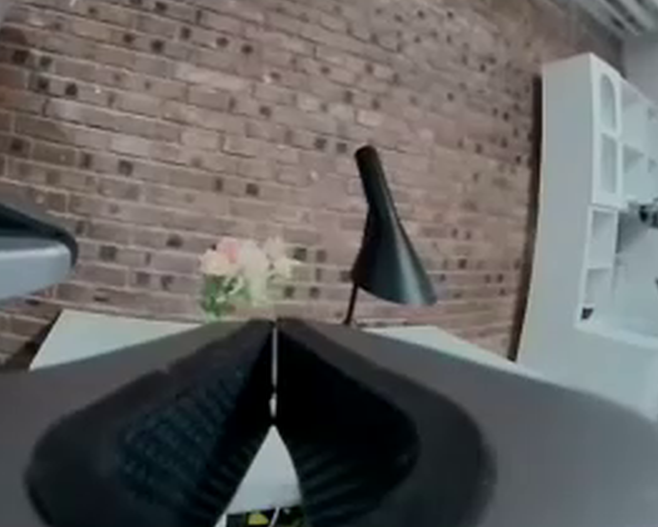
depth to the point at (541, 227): 66 inches
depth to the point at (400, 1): 47 inches
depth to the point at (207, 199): 40 inches
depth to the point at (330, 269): 50 inches
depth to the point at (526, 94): 65 inches
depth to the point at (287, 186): 45 inches
